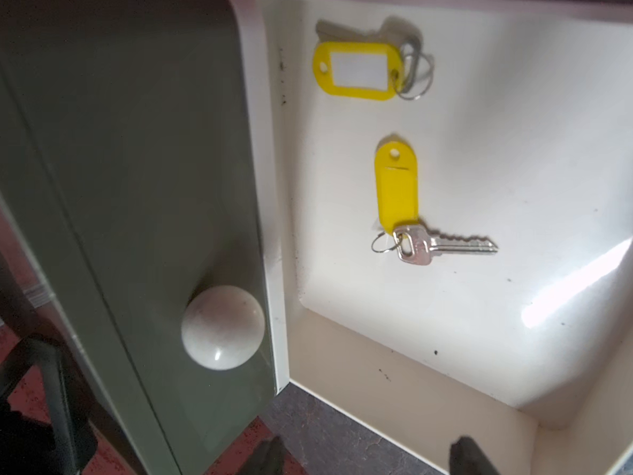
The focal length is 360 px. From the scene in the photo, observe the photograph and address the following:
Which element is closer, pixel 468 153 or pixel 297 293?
pixel 468 153

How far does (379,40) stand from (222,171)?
87 mm

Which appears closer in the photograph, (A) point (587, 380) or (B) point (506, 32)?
(B) point (506, 32)

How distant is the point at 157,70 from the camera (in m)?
0.103

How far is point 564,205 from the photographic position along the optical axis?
139 mm

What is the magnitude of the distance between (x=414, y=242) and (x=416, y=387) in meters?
0.090

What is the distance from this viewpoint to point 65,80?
0.089 metres

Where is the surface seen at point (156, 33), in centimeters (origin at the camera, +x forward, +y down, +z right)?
(10.1, -4.9, -4.0)

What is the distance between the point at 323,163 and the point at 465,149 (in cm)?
7.9

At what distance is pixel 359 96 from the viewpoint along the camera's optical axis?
0.563ft

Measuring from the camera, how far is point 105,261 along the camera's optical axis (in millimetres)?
109

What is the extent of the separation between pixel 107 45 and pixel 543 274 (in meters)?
0.177

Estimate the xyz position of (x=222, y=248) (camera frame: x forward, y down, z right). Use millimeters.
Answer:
(142, 4, -34)

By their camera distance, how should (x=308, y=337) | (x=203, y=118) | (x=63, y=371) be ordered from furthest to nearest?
(x=308, y=337) → (x=63, y=371) → (x=203, y=118)

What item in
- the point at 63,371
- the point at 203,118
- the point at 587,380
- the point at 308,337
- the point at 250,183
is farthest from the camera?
the point at 308,337

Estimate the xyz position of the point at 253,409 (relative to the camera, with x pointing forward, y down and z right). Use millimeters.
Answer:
(200, 89, -33)

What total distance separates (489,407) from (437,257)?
0.312 ft

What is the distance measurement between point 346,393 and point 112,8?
0.197m

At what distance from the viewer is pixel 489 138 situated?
0.147 m

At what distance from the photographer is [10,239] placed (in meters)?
0.096

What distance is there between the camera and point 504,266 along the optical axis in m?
0.166

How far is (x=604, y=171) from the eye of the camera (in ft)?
0.414
